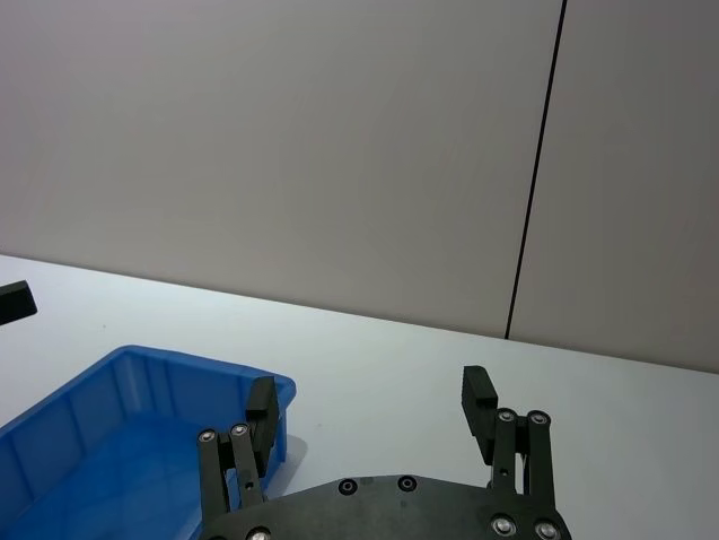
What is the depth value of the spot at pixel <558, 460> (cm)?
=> The depth is 39.1cm.
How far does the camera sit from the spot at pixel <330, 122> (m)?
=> Around 0.539m.
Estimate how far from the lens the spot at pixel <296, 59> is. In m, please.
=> Depth: 0.524m.
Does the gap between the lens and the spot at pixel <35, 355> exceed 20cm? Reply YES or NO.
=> YES
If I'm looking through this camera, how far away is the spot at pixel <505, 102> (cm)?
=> 47.1cm.
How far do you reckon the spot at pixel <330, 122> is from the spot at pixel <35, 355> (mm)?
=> approx 439mm
